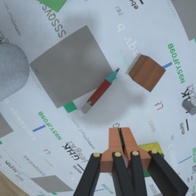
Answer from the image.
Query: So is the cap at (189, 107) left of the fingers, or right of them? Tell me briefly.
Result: Going by the photo, right.
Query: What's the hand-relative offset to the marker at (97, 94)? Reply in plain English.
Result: 2.2 cm left, 1.7 cm up and 6.9 cm forward from the fingertips.
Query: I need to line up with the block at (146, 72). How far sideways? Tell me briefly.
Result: Best guess: 3.6 cm right.
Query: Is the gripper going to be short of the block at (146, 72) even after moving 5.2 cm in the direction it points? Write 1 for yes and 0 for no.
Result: 0
